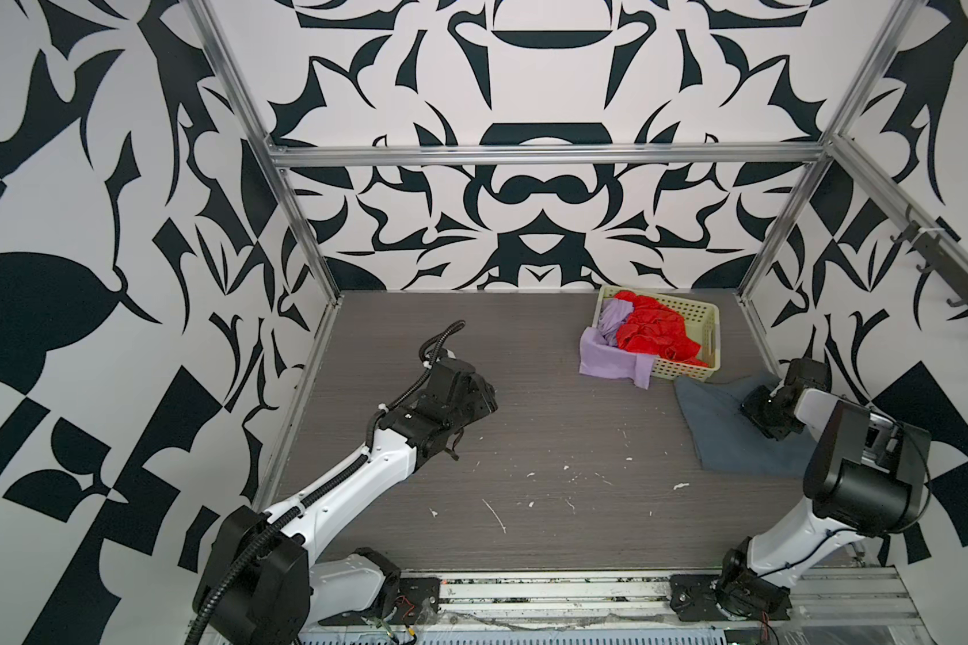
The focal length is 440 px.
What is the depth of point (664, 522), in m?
0.844
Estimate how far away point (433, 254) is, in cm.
118.7
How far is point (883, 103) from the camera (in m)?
0.819
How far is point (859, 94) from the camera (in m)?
0.846
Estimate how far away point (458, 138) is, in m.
0.951
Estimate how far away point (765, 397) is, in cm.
88.9
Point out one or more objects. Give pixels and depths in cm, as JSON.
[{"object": "red t shirt", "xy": [654, 328], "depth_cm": 102.4}]
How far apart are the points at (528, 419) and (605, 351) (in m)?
0.237
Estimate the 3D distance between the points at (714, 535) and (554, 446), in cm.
34.5
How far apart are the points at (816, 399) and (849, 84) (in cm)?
65.3
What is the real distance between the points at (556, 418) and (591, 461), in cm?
12.1
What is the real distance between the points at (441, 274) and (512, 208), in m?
0.296
